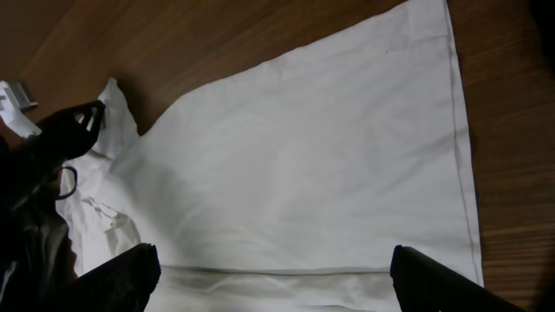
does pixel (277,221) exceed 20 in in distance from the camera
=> No
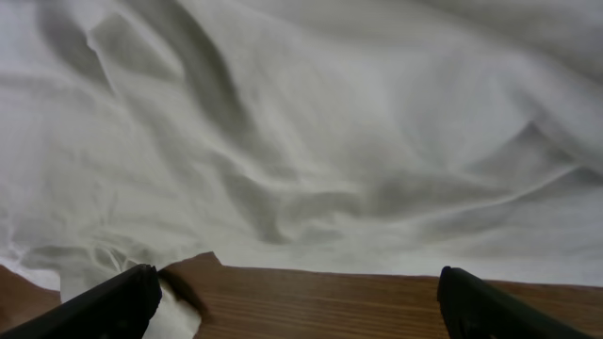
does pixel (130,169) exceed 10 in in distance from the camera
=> No
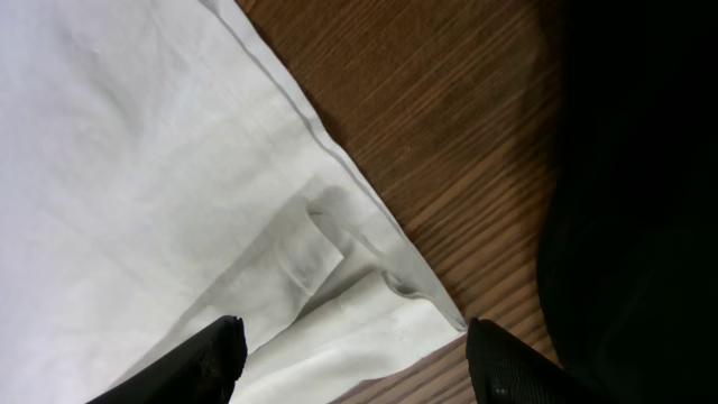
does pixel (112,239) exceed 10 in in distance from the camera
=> No
